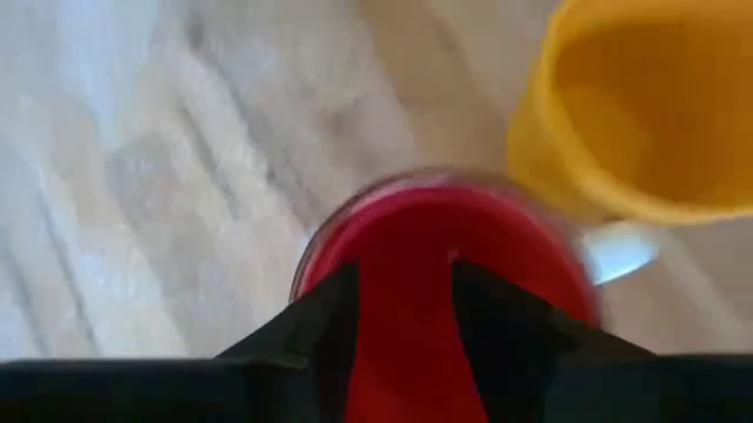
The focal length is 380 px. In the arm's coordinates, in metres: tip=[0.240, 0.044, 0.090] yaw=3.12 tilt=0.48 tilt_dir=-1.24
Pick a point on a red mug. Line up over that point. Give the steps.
Red mug: pixel (441, 282)
Going straight down, the gripper lands at: (428, 263)
Gap right in the image ≈ 0.008 m
Gap up in the image ≈ -0.002 m
Image right, in the arm's axes = (cos(yaw), sin(yaw)) = (cos(3.12), sin(3.12)) = (-1.000, 0.022)
Image up, in the arm's axes = (-sin(yaw), cos(yaw)) = (-0.022, -1.000)
Move = gap right * image right + gap up * image up = 0.008 * (-1.000, 0.022) + (-0.002) * (-0.022, -1.000) = (-0.008, 0.002) m
Target = tip + move = (0.240, 0.044) + (-0.008, 0.002) = (0.232, 0.046) m
Distance to move = sqrt((-0.008)^2 + 0.002^2) = 0.008 m
Lined up before the move (within 0.02 m)? 0.008 < 0.02, so yes
